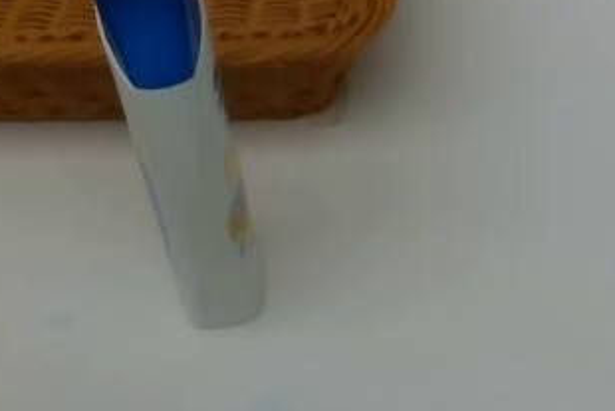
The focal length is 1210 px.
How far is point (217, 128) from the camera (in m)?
0.398
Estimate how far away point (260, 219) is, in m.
0.506
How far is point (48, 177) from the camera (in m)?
0.531
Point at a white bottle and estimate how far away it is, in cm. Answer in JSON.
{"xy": [177, 128], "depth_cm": 38.5}
